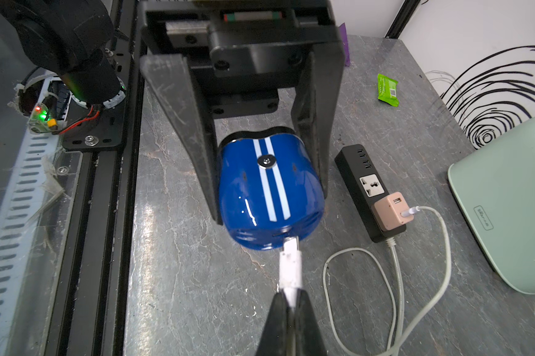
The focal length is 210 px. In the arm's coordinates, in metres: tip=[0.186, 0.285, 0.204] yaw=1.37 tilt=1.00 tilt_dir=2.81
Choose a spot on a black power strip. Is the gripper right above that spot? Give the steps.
Black power strip: at (362, 180)
Where the gripper would land: (258, 307)
Error right in the image ≈ 0.155 m
Error up in the image ≈ 0.175 m
Image right, in the arm's axes = (cos(yaw), sin(yaw)) = (cos(1.37), sin(1.37)) = (0.199, 0.980)
Image up, in the arm's axes = (-sin(yaw), cos(yaw)) = (-0.980, 0.199)
Move = error right · image right + error up · image up = 0.155 · (0.199, 0.980) + 0.175 · (-0.980, 0.199) = (-0.141, 0.187) m
Target = tip + move = (0.186, 0.285) + (-0.141, 0.187) = (0.045, 0.472) m
Length of the move = √((-0.141)² + 0.187²) = 0.234 m
Lined up (within 0.02 m)? 0.234 ≥ 0.02, so no
